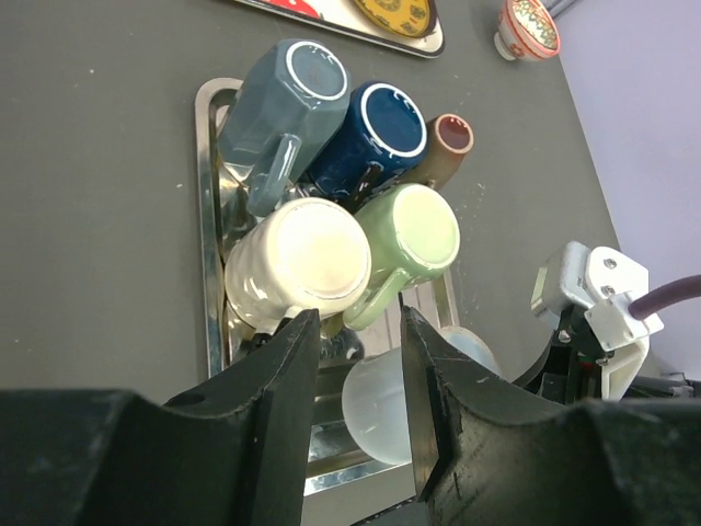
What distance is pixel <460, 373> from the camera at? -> Approx. 8.8 centimetres
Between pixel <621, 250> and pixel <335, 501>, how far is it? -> Approx. 68.4 centimetres
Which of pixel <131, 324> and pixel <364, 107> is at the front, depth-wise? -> Pixel <131, 324>
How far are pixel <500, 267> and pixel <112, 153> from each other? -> Approx. 42.6 centimetres
